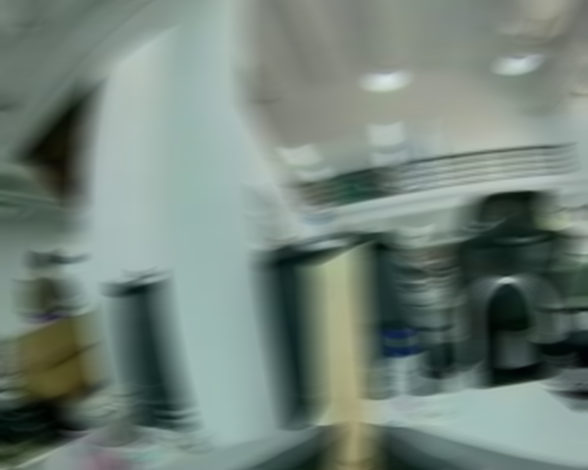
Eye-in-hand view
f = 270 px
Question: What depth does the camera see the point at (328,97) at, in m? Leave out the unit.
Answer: 6.51

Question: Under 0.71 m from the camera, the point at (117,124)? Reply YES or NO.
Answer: NO

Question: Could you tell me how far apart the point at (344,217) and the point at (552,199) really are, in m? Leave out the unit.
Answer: 5.03

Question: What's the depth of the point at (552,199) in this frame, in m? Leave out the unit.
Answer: 4.84

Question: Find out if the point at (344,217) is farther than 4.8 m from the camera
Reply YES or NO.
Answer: YES

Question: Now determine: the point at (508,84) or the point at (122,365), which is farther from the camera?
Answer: point at (508,84)

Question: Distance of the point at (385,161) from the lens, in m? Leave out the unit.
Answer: 6.22

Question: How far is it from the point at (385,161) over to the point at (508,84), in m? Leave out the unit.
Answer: 3.75

